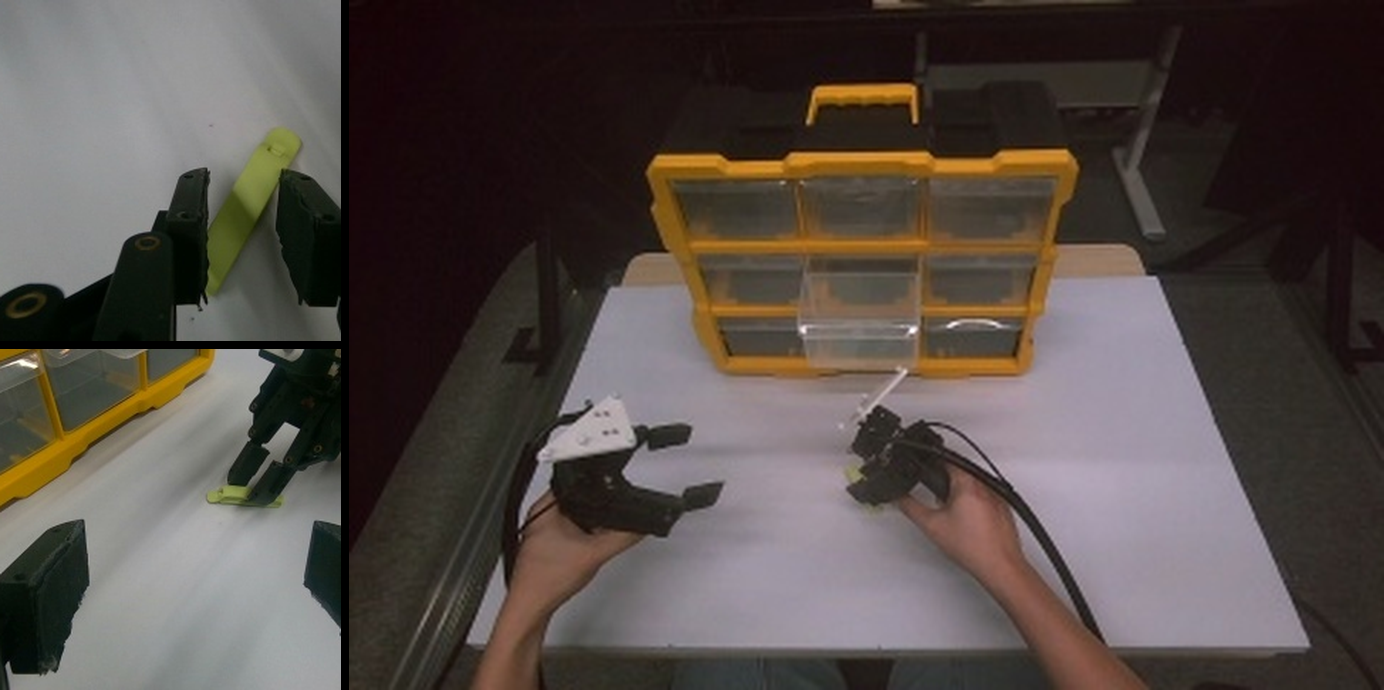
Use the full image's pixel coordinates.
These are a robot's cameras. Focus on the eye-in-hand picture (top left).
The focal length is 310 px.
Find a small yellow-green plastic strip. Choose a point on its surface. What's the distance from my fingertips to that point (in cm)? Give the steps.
Where the fingertips would meet: pixel (237, 188), depth ≈ 11.2 cm
Small yellow-green plastic strip: pixel (246, 206), depth ≈ 10.2 cm
Forward = object depth − fingertip depth = 10.2 − 11.2 = -1.0 cm
Right of the fingertips ≈ 0.2 cm
Down from the fingertips ≈ 0.5 cm
Total distance = √(forward² + right² + down²) = √((-1.0)² + 0.2² + 0.5²) = 1.1 cm
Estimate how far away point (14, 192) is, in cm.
12.9
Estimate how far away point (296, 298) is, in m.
0.109
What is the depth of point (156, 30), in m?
0.141
